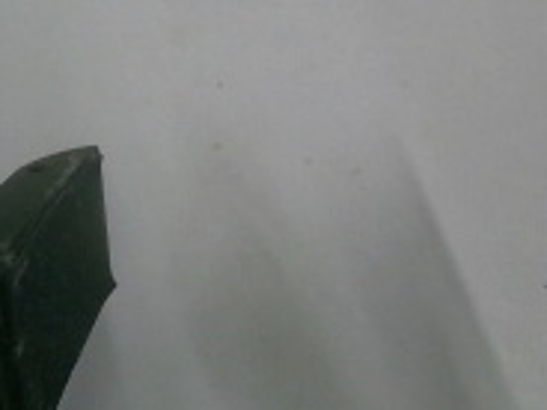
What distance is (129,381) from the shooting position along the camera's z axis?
4.77 inches

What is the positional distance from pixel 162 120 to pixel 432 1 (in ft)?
0.219

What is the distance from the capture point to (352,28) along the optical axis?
0.461 feet

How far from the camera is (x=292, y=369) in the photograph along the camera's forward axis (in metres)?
0.124

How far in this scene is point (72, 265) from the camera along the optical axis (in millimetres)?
86

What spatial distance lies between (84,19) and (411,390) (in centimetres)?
10.1

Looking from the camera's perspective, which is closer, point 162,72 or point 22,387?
point 22,387

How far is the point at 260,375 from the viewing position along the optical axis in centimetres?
12.3

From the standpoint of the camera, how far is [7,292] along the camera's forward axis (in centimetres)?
6.8

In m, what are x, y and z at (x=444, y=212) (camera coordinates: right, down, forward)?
(0.036, 0.001, 0.133)

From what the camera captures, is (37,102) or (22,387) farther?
(37,102)

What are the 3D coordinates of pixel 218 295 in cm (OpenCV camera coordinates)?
(-1.0, 1.7, 12.6)

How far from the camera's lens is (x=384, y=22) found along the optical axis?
142mm

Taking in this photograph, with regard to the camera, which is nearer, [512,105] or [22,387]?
[22,387]

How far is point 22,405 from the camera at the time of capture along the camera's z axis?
0.071 meters

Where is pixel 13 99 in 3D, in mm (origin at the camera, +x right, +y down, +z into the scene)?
(-53, -22, 132)

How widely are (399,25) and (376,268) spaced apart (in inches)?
2.16

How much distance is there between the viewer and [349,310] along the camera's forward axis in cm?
12.7

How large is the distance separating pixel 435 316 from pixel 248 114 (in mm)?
56

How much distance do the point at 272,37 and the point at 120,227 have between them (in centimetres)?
5.1

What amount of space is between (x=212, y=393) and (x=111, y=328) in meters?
0.022
